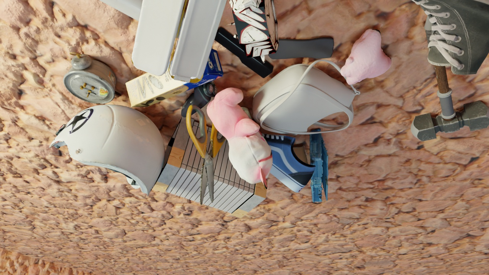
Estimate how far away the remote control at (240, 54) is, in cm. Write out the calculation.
Edge pixels: (216, 32), (270, 73)
True size across the view ≈ 13.0 cm
Size in the image = √((270 − 216)² + (73 − 32)²) = 68 px
Focal length ≈ 350 px
Distance = focal length × true size / size in the image = 350 × 13.0 / 68 = 66.9 cm
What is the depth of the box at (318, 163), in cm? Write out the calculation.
Edge pixels: (318, 133), (320, 202)
True size across the view ≈ 18.0 cm
Size in the image = √((320 − 318)² + (202 − 133)²) = 69 px
Distance = focal length × true size / size in the image = 350 × 18.0 / 69 = 91.3 cm
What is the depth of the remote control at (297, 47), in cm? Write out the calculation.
Edge pixels: (268, 55), (332, 51)
True size across the view ≈ 12.0 cm
Size in the image = √((332 − 268)² + (55 − 51)²) = 64 px
Distance = focal length × true size / size in the image = 350 × 12.0 / 64 = 65.6 cm
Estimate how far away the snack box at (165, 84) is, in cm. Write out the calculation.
Edge pixels: (128, 96), (220, 62)
True size across the view ≈ 19.6 cm
Size in the image = √((220 − 128)² + (96 − 62)²) = 98 px
Distance = focal length × true size / size in the image = 350 × 19.6 / 98 = 70.0 cm
